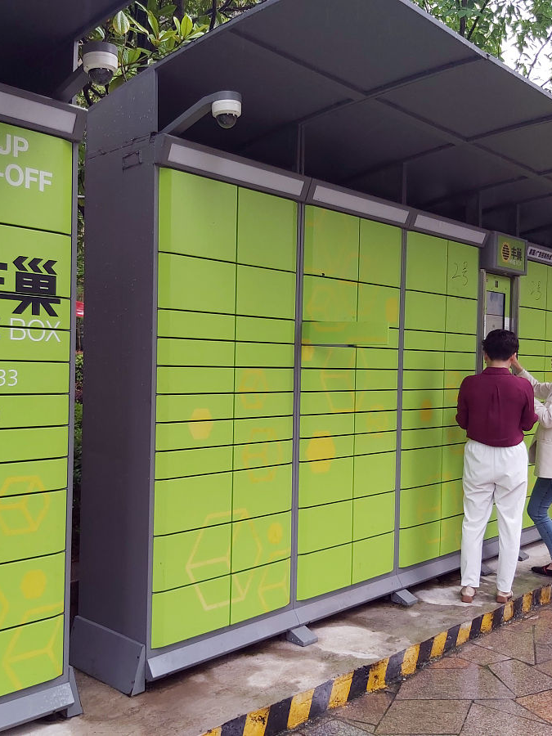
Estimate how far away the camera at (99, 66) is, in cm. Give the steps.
Opposite edges: (99, 41), (99, 85)
Real span ≈ 14.5 cm
Span in the image = 85 − 41 = 44 px
Focal length ≈ 740 px
Depth = focal length × real span / span in the image = 740 × 14.5 / 44 = 243.9 cm
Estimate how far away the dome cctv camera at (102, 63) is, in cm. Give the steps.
Opposite edges: (99, 41), (99, 85)
Real span ≈ 14.5 cm
Span in the image = 85 − 41 = 44 px
Depth = focal length × real span / span in the image = 740 × 14.5 / 44 = 243.9 cm
